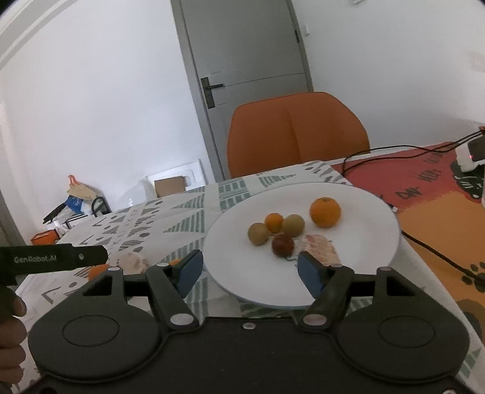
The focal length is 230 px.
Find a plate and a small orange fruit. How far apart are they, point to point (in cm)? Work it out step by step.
Plate: pixel (366, 235), depth: about 21.8 cm
Small orange fruit: pixel (326, 212), depth: about 25.7 cm
Difference in the image plane: about 4.2 cm
Depth difference = 25.7 - 21.8 = 3.9 cm
Distance = sqrt(difference in the image plane^2 + depth difference^2) = sqrt(4.2^2 + 3.9^2) = 5.7 cm
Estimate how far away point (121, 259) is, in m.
0.291
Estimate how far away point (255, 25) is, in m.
1.314
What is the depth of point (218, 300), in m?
0.209
